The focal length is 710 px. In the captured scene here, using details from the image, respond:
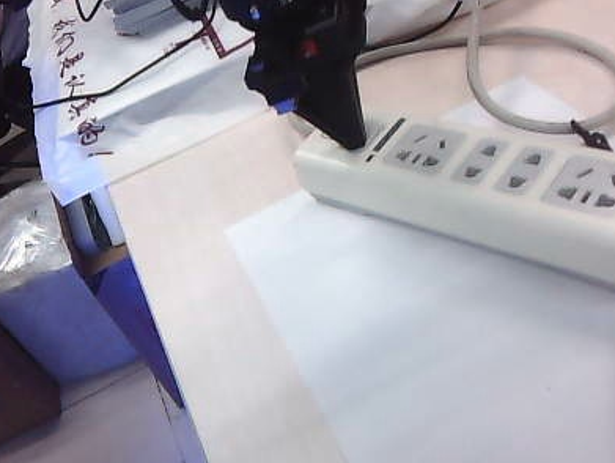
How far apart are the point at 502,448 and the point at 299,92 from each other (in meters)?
0.189

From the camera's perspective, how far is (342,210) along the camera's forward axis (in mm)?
427

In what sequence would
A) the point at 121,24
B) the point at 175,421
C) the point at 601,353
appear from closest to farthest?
the point at 601,353
the point at 121,24
the point at 175,421

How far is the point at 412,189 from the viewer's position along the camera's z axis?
37.7 cm

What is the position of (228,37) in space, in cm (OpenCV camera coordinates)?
(-6.1, -14.9, 55.4)

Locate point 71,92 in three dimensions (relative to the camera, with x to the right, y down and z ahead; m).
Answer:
(-0.199, -0.118, 0.595)

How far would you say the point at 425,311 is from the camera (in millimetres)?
360

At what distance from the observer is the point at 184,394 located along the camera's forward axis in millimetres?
363

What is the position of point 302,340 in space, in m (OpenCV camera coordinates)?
(-0.002, 0.056, 0.367)

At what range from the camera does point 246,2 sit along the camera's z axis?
329mm

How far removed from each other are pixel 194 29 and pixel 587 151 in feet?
1.114

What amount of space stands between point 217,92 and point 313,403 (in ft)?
0.928

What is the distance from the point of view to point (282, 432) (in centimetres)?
33.2

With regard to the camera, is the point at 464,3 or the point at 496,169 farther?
the point at 464,3

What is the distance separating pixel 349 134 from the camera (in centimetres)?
39.4

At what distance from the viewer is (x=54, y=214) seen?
1.377 metres

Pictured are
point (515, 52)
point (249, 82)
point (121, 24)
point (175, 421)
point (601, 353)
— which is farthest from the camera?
point (175, 421)

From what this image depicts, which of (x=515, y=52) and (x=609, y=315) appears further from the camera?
(x=515, y=52)

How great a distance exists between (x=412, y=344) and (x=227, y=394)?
0.312ft

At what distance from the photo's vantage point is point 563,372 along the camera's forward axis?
318 mm

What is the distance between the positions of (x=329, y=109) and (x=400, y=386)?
14.6 centimetres

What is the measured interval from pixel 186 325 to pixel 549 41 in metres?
0.298

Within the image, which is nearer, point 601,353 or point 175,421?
point 601,353
